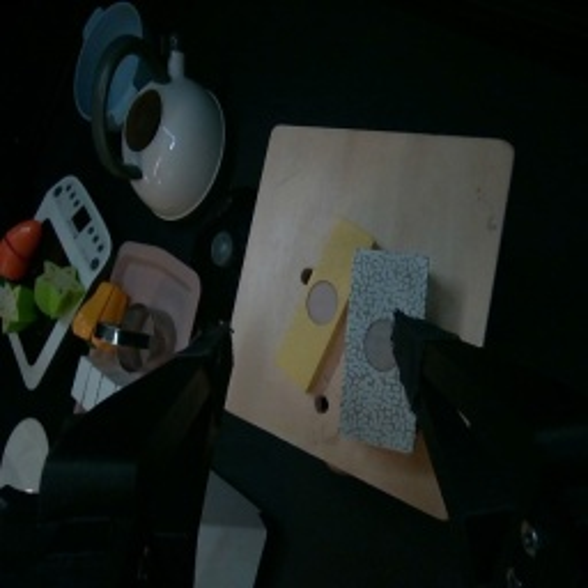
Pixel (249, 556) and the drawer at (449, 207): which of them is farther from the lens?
Pixel (249, 556).
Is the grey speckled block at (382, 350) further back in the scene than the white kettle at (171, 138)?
No.
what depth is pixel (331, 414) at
20.1 cm.
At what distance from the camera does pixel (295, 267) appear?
22.5 cm.
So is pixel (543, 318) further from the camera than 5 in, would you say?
Yes.
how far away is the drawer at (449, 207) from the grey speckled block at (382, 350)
7.3 cm.
